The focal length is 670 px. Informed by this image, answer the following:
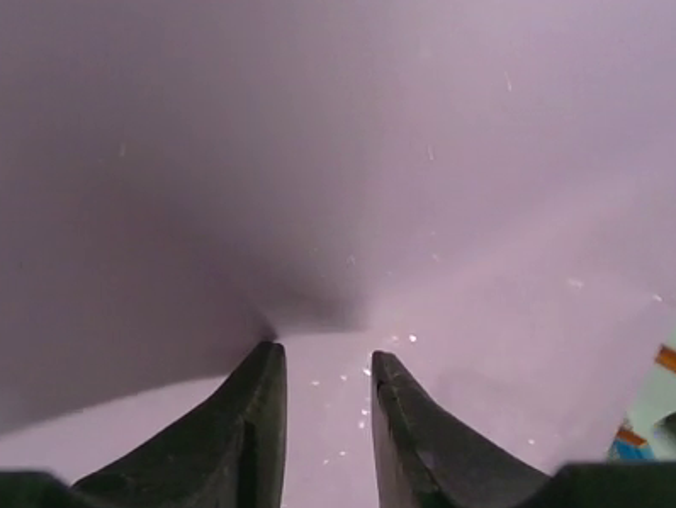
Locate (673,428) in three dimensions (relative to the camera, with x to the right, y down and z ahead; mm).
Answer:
(133, 70, 263)

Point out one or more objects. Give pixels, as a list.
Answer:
- paper (296, 90)

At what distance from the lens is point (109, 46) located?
0.418 ft

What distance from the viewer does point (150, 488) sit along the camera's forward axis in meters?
0.071

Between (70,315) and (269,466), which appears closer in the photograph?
(269,466)

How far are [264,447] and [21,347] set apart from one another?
6.3 centimetres

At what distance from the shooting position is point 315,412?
6.89 inches

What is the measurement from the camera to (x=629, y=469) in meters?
0.034

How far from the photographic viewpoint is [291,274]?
160mm

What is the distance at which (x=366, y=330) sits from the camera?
0.585ft

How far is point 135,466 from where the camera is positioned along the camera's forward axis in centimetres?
8.0

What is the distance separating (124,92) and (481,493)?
0.102 meters

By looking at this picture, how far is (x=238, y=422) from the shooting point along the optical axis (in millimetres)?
97

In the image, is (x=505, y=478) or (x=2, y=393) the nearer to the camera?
(x=505, y=478)

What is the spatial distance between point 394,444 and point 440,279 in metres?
0.098

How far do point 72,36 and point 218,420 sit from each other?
7.8 cm

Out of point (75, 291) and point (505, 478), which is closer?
point (505, 478)

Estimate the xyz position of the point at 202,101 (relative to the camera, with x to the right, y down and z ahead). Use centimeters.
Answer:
(-2.8, -3.2, 13.8)
